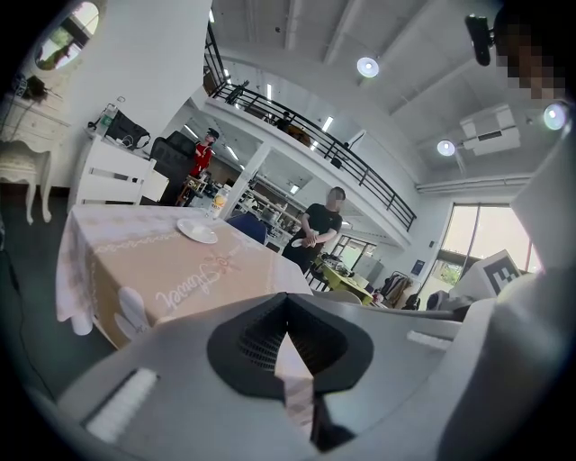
Input: Does the camera see the surface at column 412, row 241 from a shorter distance than the surface at column 301, row 351?
Output: No
Input: Between the surface at column 357, row 108 and the surface at column 168, row 197, how far is it?
Output: About 4.71 m
Input: Distance of the surface at column 298, row 167 from the lens?
Output: About 3.23 m
Input: How far is the surface at column 365, row 218 away from the surface at column 412, row 241?
Output: About 1.90 m
Input: Depth reading at the surface at column 365, row 218?
Output: About 3.61 m
Input: Who's farther from the camera here, the surface at column 384, row 205 or the surface at column 168, row 197?
Output: The surface at column 384, row 205
Input: In this picture, how far from the camera is the surface at column 357, row 108?
Output: About 2.83 m
Input: How far do you reckon the surface at column 384, row 205 is from the surface at column 301, row 351?
Output: About 4.54 m
